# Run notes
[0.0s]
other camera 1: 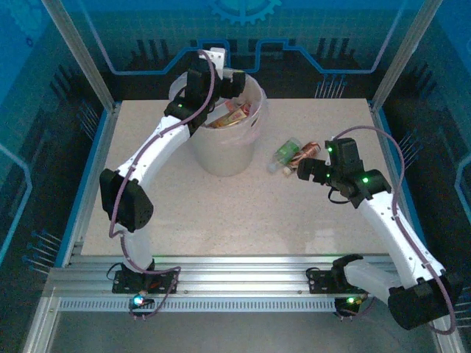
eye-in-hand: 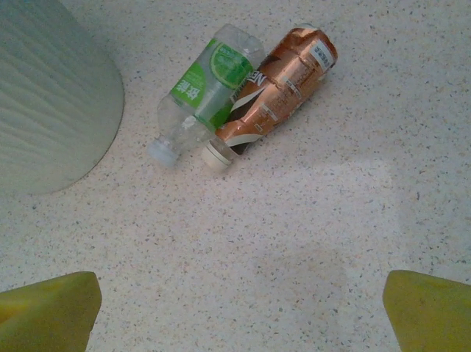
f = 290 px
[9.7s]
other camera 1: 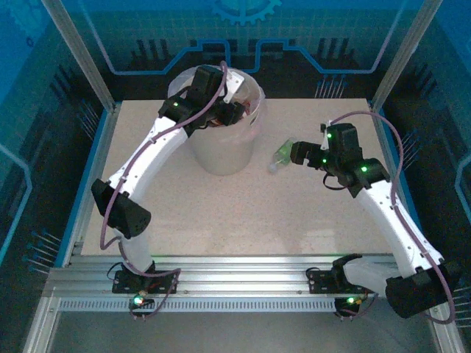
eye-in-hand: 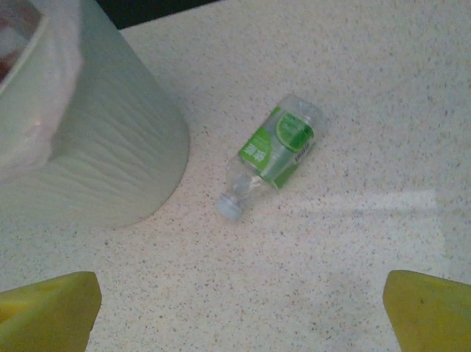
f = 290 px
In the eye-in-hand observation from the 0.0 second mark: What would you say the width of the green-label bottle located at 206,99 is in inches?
about 2.4 inches
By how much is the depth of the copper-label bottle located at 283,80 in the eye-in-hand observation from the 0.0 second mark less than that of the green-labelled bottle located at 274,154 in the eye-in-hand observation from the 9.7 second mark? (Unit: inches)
2.0 inches
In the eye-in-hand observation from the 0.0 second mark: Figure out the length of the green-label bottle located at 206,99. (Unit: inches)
about 6.2 inches
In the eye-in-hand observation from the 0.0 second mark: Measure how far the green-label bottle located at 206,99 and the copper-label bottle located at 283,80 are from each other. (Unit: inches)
about 3.0 inches
